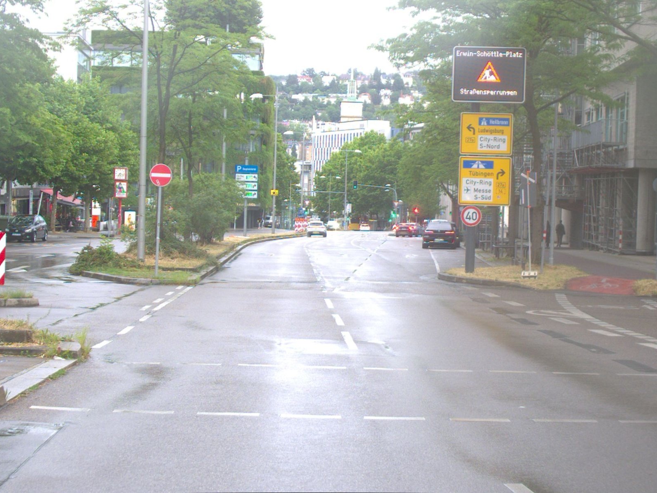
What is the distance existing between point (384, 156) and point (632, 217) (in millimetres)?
28547

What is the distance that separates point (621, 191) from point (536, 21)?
3906 centimetres

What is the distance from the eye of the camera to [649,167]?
66963mm

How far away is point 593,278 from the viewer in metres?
38.7

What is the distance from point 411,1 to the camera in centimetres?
4476

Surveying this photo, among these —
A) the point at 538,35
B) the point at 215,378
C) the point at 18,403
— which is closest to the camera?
the point at 18,403

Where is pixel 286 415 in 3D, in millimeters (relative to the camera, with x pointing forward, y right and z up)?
(11562, -345, -1383)

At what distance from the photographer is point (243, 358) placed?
16.6 m

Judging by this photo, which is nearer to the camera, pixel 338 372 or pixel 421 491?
pixel 421 491

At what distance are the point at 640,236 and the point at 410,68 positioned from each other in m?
31.3

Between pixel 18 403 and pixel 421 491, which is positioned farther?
pixel 18 403

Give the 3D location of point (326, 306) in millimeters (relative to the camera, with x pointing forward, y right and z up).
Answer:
(27606, -44, -1174)

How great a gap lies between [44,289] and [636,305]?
12.7 m

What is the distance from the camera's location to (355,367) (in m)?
15.8

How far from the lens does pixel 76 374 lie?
46.9 feet

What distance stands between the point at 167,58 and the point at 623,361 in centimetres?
3388

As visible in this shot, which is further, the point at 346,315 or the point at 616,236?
the point at 616,236

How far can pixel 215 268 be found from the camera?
141ft

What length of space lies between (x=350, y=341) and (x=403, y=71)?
22.5 m

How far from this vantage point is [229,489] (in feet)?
27.3

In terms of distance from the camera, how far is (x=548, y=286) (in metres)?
36.5

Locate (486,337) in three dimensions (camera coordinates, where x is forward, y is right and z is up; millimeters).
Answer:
(20886, 2343, -1337)

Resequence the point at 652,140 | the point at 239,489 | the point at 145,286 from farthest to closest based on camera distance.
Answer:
the point at 652,140, the point at 145,286, the point at 239,489
